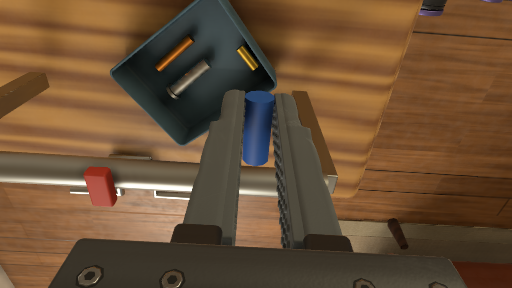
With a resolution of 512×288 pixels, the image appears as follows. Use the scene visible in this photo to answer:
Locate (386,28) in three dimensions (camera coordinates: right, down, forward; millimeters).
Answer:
(161, -142, 363)

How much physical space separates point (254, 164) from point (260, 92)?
0.041 meters

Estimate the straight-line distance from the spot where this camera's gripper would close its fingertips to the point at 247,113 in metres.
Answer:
0.014

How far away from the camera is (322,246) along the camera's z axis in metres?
0.075

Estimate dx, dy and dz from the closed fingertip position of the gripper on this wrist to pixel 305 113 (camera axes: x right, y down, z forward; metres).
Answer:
(0.053, -0.012, 0.157)

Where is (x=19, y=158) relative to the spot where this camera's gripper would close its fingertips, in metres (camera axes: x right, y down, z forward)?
(-0.179, 0.033, 0.054)

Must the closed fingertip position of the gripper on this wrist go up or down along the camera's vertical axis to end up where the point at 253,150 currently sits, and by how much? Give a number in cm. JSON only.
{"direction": "down", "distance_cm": 2.6}

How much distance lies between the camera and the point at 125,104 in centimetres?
41.9

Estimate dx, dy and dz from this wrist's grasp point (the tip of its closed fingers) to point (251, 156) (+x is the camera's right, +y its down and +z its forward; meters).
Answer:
(-0.004, 0.029, 0.001)

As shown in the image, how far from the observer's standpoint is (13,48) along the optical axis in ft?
1.236

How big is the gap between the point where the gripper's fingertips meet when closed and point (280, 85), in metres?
0.245

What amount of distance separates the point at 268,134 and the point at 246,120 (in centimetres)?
1.5

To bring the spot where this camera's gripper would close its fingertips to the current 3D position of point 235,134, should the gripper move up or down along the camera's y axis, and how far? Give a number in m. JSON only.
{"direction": "down", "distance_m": 0.018}

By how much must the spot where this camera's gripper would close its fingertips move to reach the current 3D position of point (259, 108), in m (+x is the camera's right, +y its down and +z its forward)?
(0.000, 0.004, -0.017)

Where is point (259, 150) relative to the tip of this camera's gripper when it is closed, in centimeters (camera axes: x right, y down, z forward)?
(0.0, 2.6, -0.2)

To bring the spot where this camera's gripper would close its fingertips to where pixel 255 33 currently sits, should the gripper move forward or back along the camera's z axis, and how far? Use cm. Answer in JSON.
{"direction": "forward", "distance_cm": 19.9}

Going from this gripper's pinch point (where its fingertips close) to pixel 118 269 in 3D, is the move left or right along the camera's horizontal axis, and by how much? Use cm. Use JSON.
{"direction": "left", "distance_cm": 2.8}

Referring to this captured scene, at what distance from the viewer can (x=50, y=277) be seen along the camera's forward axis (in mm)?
2088

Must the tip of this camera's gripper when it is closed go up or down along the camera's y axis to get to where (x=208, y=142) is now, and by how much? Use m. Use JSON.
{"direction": "down", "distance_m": 0.021}

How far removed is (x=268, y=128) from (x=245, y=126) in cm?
1.3
